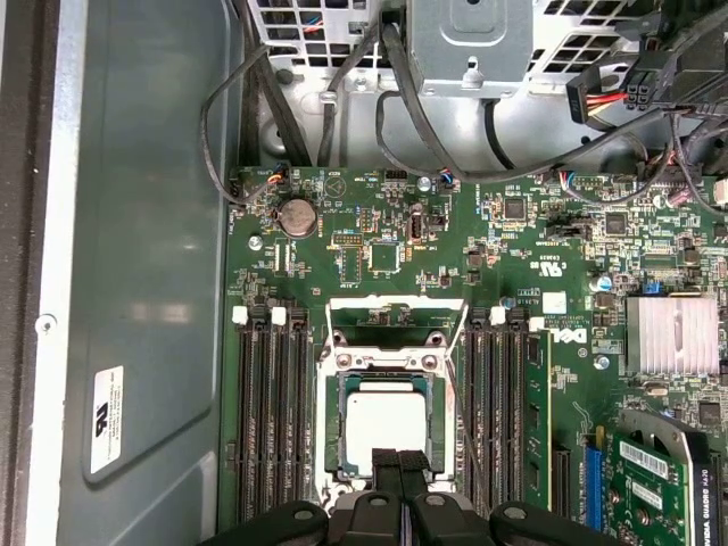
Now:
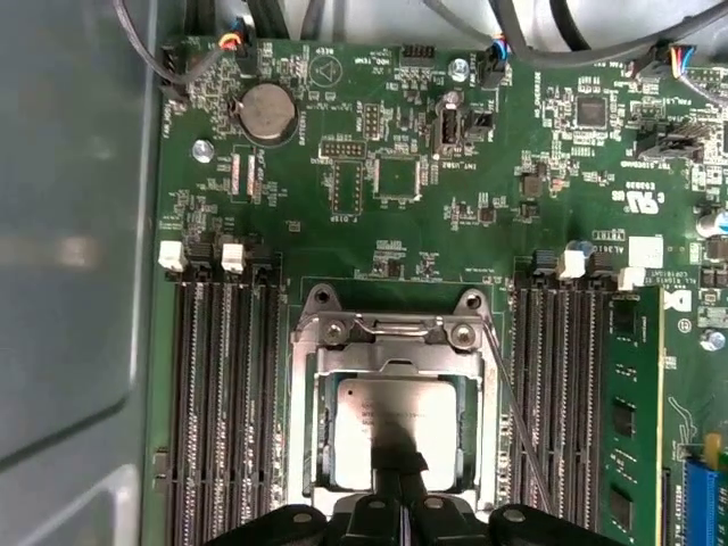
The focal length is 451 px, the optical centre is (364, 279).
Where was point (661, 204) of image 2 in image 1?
[564, 270]
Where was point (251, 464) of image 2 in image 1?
[291, 450]
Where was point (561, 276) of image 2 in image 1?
[492, 323]
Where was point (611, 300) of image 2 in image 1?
[528, 337]
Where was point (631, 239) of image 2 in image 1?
[544, 294]
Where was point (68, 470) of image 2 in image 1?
[187, 449]
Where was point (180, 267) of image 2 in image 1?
[244, 322]
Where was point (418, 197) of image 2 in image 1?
[398, 270]
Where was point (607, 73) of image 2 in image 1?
[525, 182]
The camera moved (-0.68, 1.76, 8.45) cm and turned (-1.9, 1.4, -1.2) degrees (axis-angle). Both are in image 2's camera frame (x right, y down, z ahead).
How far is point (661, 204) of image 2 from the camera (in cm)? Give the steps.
Match in image 1: (564, 270)
Lens distortion: small
With the camera's turn undone = (564, 270) rotated by (1.9, -1.4, 1.2) degrees = (551, 259)
Disparity in x = 551 − 661 = -110 px
Pixels from centre = 551 − 364 = 187 px
Depth = (focal length × move right − pixels from centre × move ahead) ÷ disparity = (451 × (-0.68) − 187 × 8.45) ÷ (-110) = (-306.68 − 1580.15) ÷ (-110) = -1886.83 ÷ (-110) = 17.2 cm
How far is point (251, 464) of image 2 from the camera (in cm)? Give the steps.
Match in image 1: (291, 450)
Lens distortion: small
With the camera's turn undone = (291, 450) rotated by (1.9, -1.4, 1.2) degrees = (277, 432)
Disparity in y = 432 − 464 = -32 px
Pixels from centre = 432 − 279 = 153 px
Depth = (focal length × move down − pixels from centre × move ahead) ÷ disparity = (451 × 1.76 − 153 × 8.45) ÷ (-32) = (793.76 − 1292.85) ÷ (-32) = -499.09 ÷ (-32) = 15.6 cm
